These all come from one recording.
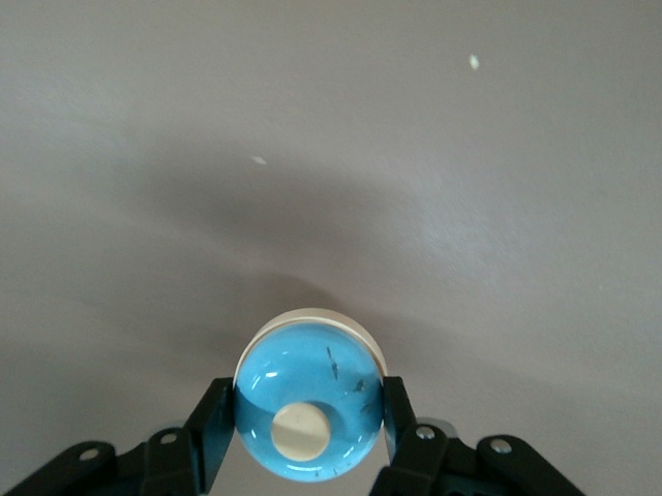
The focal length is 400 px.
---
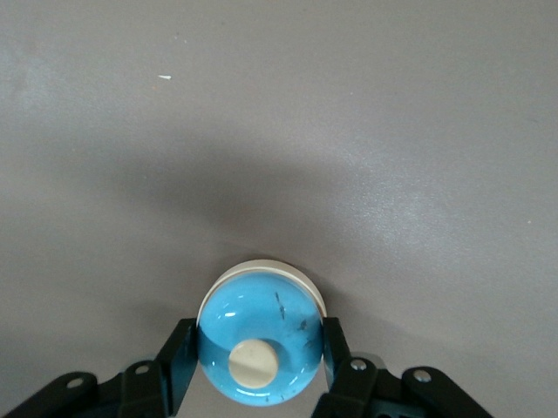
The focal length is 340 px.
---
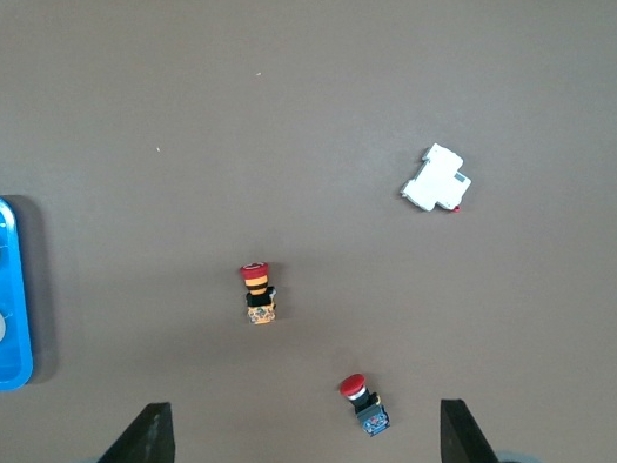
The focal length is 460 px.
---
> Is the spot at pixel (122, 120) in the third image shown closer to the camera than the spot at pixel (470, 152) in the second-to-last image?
No.
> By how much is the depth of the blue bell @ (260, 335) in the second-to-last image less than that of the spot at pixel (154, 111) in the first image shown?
0.090 meters.
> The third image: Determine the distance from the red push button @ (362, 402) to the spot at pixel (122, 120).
Around 0.496 meters.
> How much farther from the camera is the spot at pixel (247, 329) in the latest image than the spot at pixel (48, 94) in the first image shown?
0.407 meters.
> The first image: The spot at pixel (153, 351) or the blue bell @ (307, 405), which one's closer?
The blue bell @ (307, 405).
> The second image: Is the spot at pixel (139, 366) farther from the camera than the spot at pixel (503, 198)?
No.
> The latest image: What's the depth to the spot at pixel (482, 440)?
Around 0.117 meters.
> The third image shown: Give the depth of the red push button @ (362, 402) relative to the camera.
Around 0.604 meters.
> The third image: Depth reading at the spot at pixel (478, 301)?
Around 0.607 meters.
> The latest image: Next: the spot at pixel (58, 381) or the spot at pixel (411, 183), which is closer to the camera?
The spot at pixel (411, 183).
